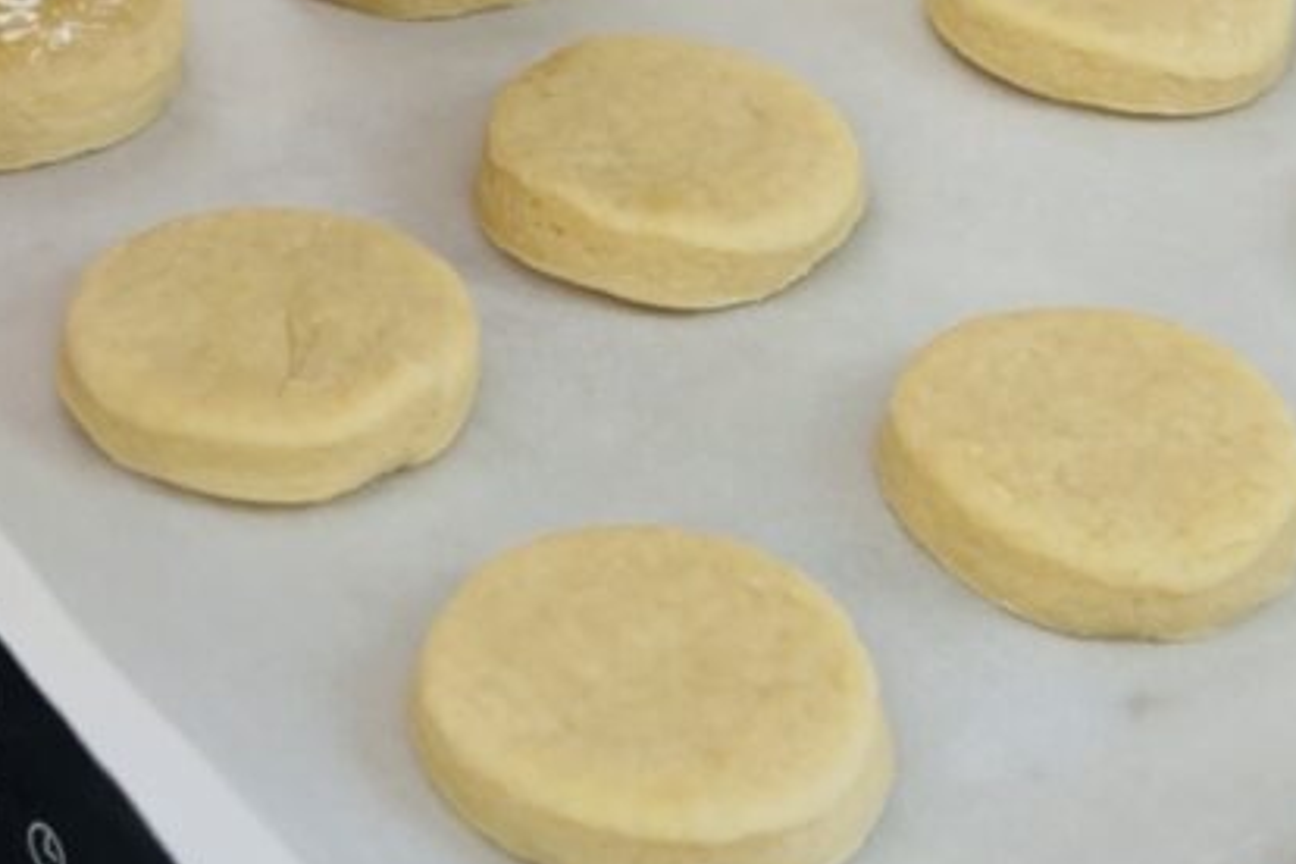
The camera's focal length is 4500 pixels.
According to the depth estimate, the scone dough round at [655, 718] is 64 centimetres from the camera.
